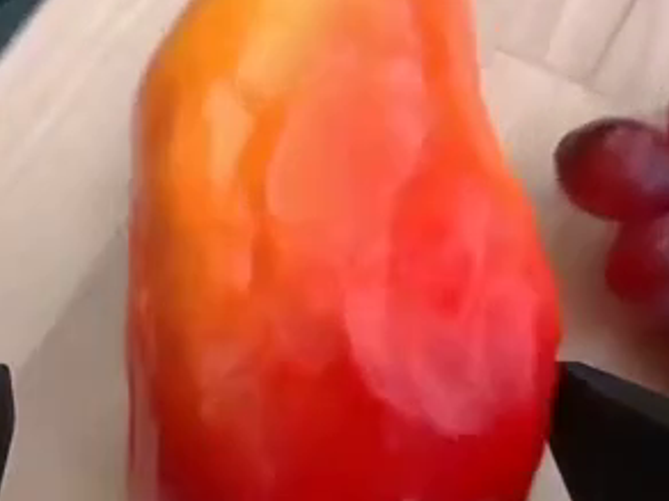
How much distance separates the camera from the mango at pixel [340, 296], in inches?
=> Around 3.4 inches.
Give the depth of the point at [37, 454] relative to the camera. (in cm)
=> About 12.8 centimeters from the camera.
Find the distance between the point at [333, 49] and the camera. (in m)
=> The depth is 0.097 meters.
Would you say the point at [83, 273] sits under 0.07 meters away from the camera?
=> Nope
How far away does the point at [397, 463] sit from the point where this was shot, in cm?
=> Around 8.4 centimeters.
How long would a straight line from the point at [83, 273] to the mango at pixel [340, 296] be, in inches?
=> 2.8 inches or so.
